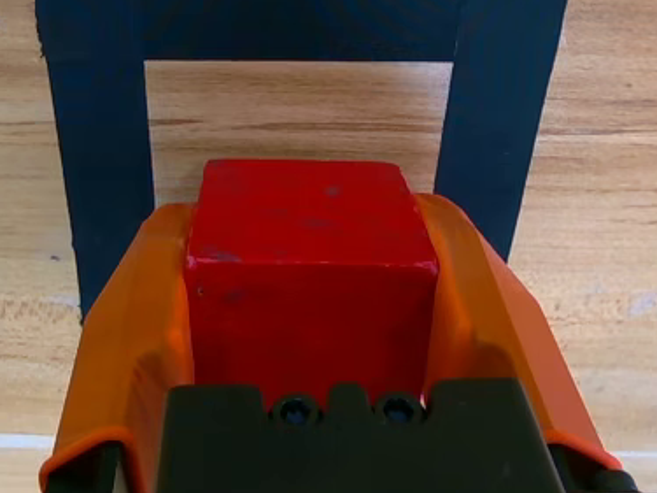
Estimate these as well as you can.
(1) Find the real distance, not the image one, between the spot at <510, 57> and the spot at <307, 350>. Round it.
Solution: 7 centimetres
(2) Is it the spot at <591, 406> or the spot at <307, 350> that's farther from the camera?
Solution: the spot at <591, 406>
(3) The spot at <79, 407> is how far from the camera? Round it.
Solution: 9 centimetres
